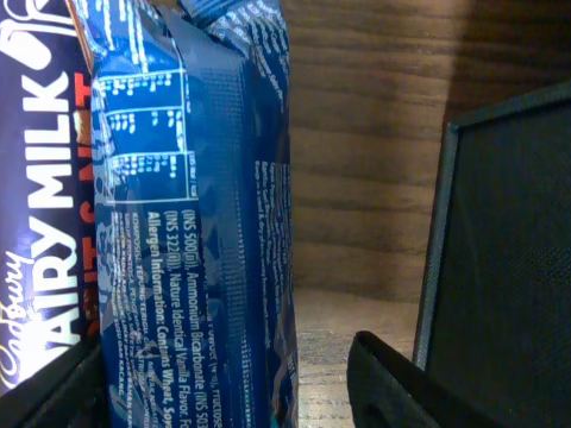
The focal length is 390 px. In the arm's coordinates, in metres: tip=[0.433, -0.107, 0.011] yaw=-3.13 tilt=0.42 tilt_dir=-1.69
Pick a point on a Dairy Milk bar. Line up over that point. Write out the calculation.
Dairy Milk bar: at (38, 239)
Spot straight below the gripper: (226, 351)
Error right in the image ≈ -0.045 m
Error up in the image ≈ 0.028 m
Image right, in the arm's axes = (cos(yaw), sin(yaw)) = (cos(-3.13), sin(-3.13)) = (-1.000, -0.012)
Image up, in the arm's axes = (-sin(yaw), cos(yaw)) = (0.012, -1.000)
Move = error right × image right + error up × image up = -0.045 × (-1.000, -0.012) + 0.028 × (0.012, -1.000) = (0.045, -0.027) m
Target = tip + move = (0.433, -0.107) + (0.045, -0.027) = (0.478, -0.134) m
Distance to move = √(0.045² + (-0.027)²) = 0.052 m
Lined up before moving (within 0.02 m)? 0.052 ≥ 0.02, so no
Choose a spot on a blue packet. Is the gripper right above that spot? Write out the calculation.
Blue packet: at (205, 214)
Spot straight below the gripper: (226, 351)
Error right in the image ≈ -0.005 m
Error up in the image ≈ 0.035 m
Image right, in the arm's axes = (cos(yaw), sin(yaw)) = (cos(-3.13), sin(-3.13)) = (-1.000, -0.012)
Image up, in the arm's axes = (-sin(yaw), cos(yaw)) = (0.012, -1.000)
Move = error right × image right + error up × image up = -0.005 × (-1.000, -0.012) + 0.035 × (0.012, -1.000) = (0.005, -0.035) m
Target = tip + move = (0.433, -0.107) + (0.005, -0.035) = (0.438, -0.142) m
Distance to move = √(0.005² + (-0.035)²) = 0.035 m
Lined up (within 0.02 m)? 0.035 ≥ 0.02, so no
